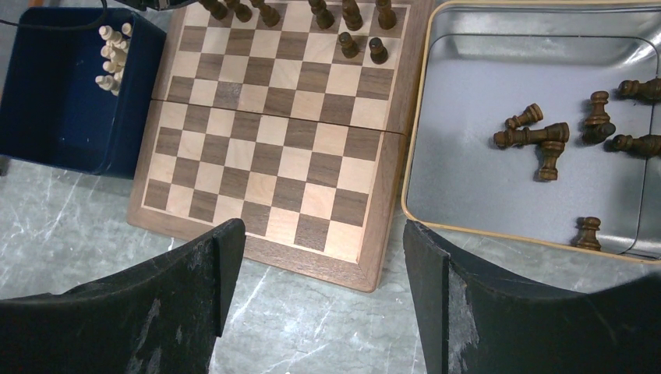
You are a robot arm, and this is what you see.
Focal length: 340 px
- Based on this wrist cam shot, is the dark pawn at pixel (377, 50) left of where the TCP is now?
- No.
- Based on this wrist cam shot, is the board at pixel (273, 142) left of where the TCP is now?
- Yes.
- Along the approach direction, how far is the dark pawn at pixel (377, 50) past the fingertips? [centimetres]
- Approximately 19.8 centimetres.
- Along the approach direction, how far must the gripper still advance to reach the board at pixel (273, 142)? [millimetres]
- Approximately 166 millimetres.
